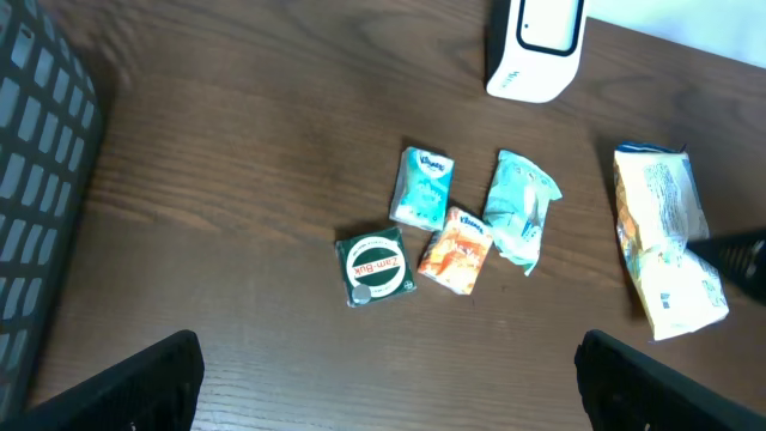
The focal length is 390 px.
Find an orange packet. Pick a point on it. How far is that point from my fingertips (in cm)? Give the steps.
Where the fingertips would meet: pixel (382, 354), depth ~ 9.5 cm
Orange packet: pixel (456, 250), depth ~ 37.5 cm
Ahead = object depth - fingertip depth = 37.5 - 9.5 = 28.0 cm
Right of the fingertips ~ 6.8 cm
Down from the fingertips ~ -0.1 cm
Straight-line distance = sqrt(ahead**2 + right**2 + down**2) = sqrt(28.0**2 + 6.8**2 + (-0.1)**2) = 28.8 cm
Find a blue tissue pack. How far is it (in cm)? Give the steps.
Pixel: (421, 187)
Edges: (414, 226), (430, 151)
Size in pixels = sqrt((430 - 414)**2 + (226 - 151)**2) = 77 px
Real size ~ 7.7 cm
Distance from the camera = focal length * real size / size in pixels = 390 * 7.7 / 77 = 39.0 cm
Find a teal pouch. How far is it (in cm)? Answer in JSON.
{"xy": [522, 206], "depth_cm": 39.2}
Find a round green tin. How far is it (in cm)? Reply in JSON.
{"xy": [376, 266], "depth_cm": 36.2}
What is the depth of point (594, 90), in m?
0.492
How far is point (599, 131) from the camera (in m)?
0.482
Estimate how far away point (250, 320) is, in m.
0.352
